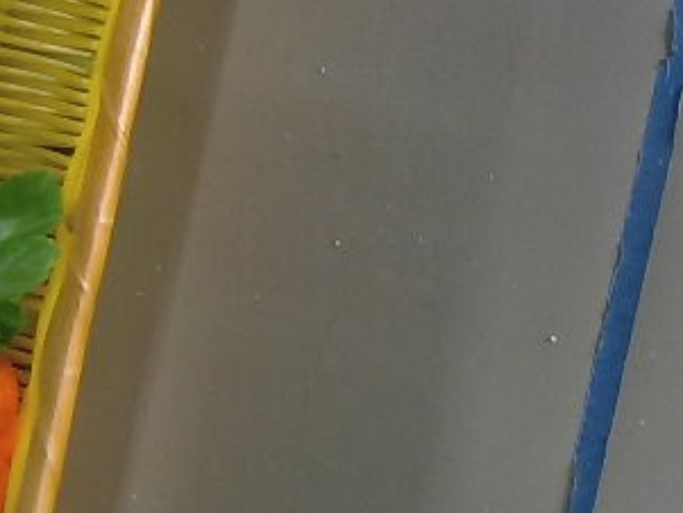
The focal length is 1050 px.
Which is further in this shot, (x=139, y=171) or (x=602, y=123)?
(x=139, y=171)

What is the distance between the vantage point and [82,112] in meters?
0.359

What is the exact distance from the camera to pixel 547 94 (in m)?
0.333

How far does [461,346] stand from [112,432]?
0.402 feet

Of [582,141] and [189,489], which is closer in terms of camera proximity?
[582,141]

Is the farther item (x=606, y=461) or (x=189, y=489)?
(x=189, y=489)

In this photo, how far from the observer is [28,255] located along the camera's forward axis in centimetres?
34.5

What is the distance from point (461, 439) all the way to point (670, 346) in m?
0.075

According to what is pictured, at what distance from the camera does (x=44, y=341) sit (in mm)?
314

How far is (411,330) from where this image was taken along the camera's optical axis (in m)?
0.347

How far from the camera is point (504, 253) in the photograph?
13.35 inches

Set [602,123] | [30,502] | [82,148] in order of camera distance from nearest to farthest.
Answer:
[30,502]
[602,123]
[82,148]

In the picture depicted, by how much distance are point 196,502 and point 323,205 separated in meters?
0.110

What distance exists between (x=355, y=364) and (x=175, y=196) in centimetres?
8.2

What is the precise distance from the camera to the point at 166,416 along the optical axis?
366 mm

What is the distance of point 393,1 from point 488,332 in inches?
4.44

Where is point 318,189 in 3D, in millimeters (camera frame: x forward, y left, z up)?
(351, 7, 22)

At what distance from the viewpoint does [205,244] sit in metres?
0.359

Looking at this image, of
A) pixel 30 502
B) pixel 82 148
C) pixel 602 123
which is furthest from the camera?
pixel 82 148

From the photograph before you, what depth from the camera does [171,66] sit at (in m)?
0.358

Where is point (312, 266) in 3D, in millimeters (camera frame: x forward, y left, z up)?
(353, 9, -3)

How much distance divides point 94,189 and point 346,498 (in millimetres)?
133

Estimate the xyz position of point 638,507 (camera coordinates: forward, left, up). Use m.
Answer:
(0.334, -0.097, -0.082)
